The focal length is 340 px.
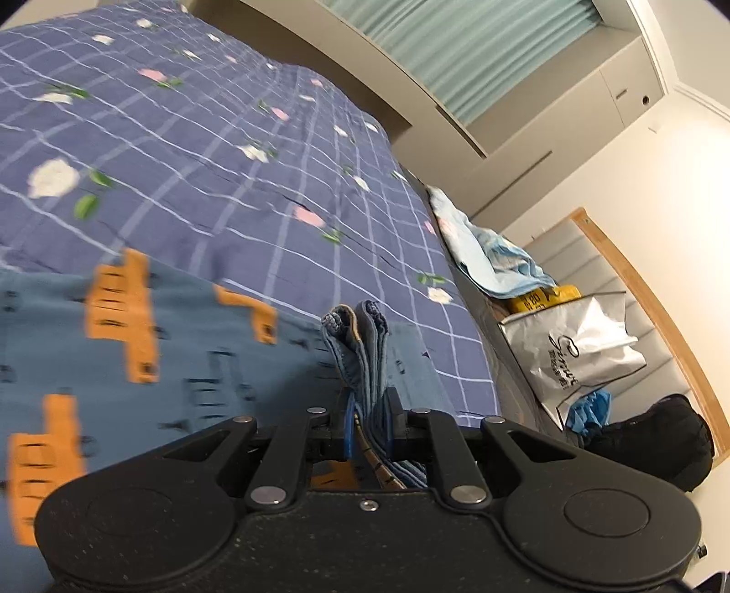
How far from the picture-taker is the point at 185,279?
19.9 centimetres

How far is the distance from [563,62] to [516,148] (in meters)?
0.843

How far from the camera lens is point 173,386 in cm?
15.9

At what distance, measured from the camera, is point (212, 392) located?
17.2 centimetres

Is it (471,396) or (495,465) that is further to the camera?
(471,396)

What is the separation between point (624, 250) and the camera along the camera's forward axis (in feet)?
4.781

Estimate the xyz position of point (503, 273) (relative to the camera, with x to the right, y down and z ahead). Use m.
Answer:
(0.453, -0.145, 1.111)

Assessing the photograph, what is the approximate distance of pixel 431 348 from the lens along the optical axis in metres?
0.409

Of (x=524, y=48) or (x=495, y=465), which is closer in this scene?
(x=495, y=465)

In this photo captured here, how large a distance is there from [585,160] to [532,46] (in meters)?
0.879

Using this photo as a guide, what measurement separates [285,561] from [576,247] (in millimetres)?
1810

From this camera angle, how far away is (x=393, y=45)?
1.562 meters

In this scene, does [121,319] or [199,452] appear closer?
[199,452]

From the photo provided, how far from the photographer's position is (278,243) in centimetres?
30.0

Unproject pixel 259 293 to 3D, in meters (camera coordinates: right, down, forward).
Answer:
(-0.084, -0.017, 0.247)

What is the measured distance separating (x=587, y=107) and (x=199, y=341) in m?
2.367

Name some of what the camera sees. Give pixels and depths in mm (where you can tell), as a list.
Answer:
- light blue cloth (493, 256): 1148 mm
- purple checked bedspread (205, 151): 329 mm
- black bag (657, 438)
- yellow package (543, 299)
- silver bag (580, 347): 692 mm
- wooden-edged headboard (648, 292): 1163 mm

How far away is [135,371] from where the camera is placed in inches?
5.83
